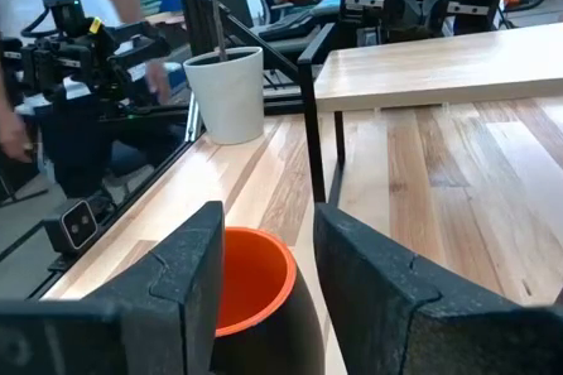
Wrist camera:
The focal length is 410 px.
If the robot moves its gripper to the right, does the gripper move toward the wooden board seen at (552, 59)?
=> Yes.
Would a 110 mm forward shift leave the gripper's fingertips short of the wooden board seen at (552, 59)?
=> Yes.
